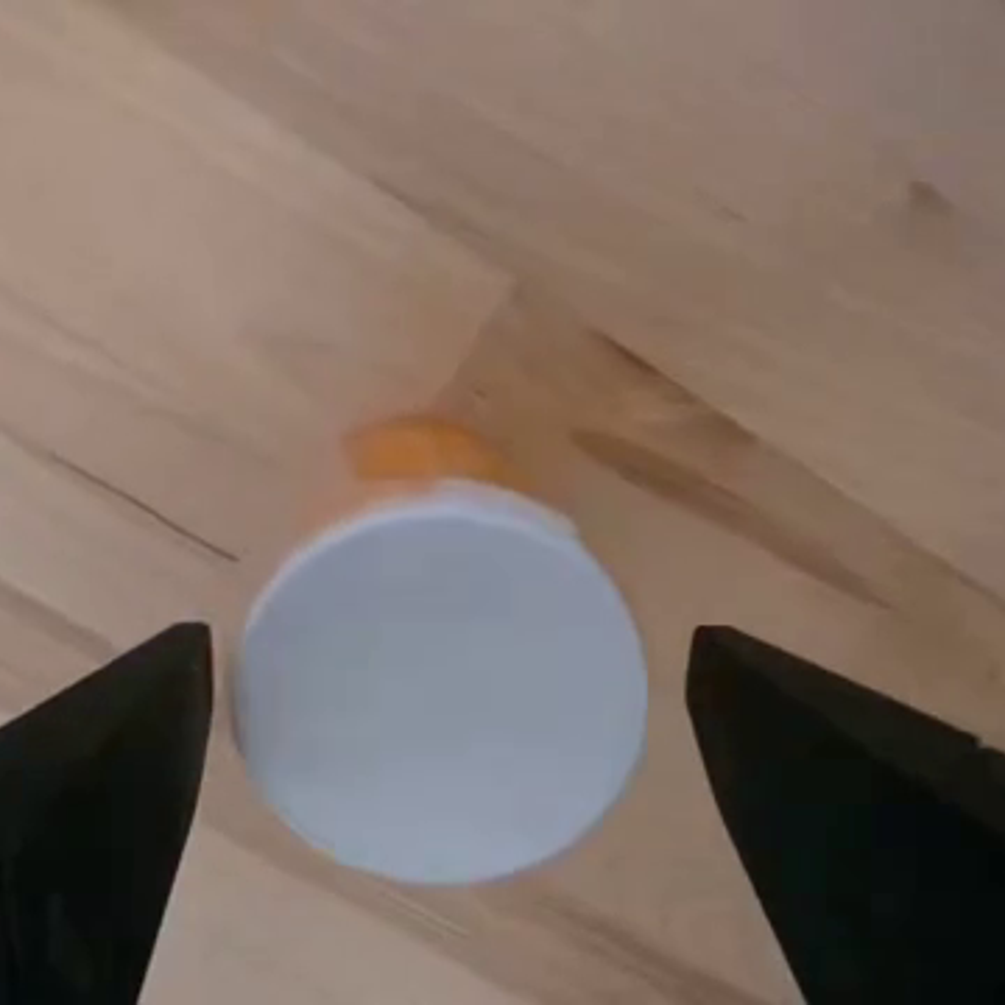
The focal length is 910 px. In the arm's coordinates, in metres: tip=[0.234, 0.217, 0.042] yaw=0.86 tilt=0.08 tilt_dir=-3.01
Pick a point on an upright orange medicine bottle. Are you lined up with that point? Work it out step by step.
Upright orange medicine bottle: pixel (439, 671)
Where the gripper would land: (465, 659)
Error right in the image ≈ -0.003 m
Error up in the image ≈ 0.005 m
Image right, in the arm's axes = (cos(yaw), sin(yaw)) = (cos(0.86), sin(0.86)) = (0.652, 0.758)
Image up, in the arm's axes = (-sin(yaw), cos(yaw)) = (-0.758, 0.652)
Move = error right * image right + error up * image up = -0.003 * (0.652, 0.758) + 0.005 * (-0.758, 0.652) = (-0.006, 0.001) m
Target = tip + move = (0.234, 0.217) + (-0.006, 0.001) = (0.228, 0.218) m
Length of the move = sqrt((-0.006)^2 + 0.001^2) = 0.006 m
Lined up (within 0.02 m)? 0.006 < 0.02, so yes
